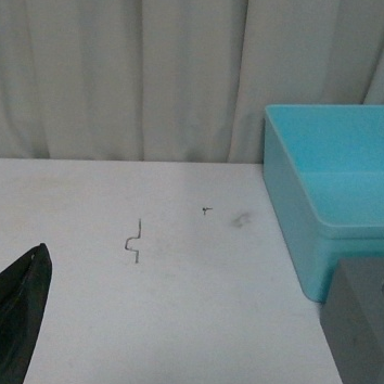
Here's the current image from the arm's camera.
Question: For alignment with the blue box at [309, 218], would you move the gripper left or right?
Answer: right

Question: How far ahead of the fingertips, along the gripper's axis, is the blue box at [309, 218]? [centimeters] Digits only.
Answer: 23.0

